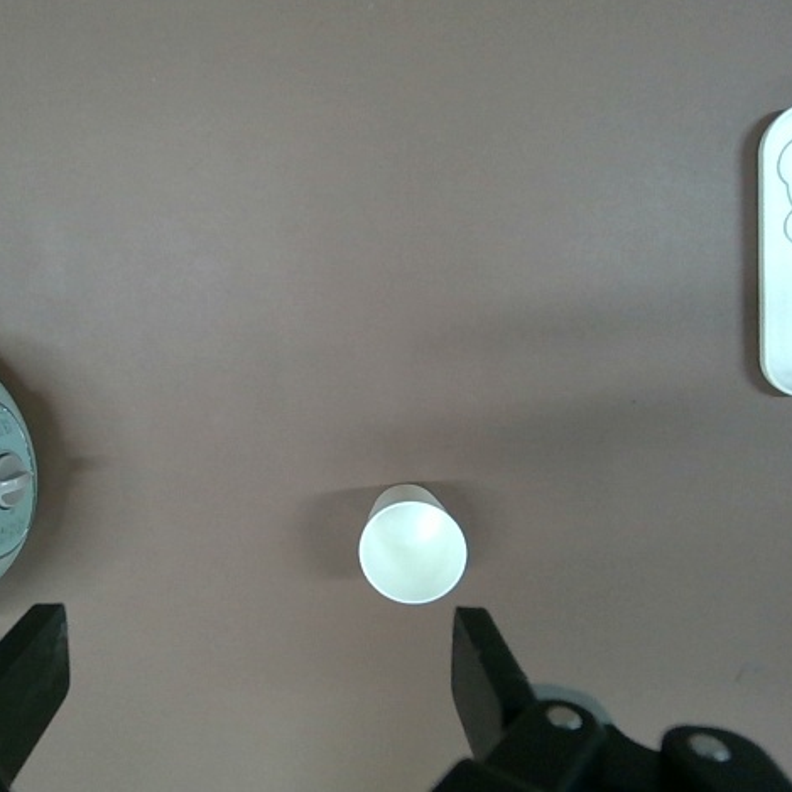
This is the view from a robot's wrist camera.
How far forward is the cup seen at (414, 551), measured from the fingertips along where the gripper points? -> 0.292 meters.
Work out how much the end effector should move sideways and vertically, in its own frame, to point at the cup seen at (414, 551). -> Right by 0.090 meters / down by 0.075 meters.
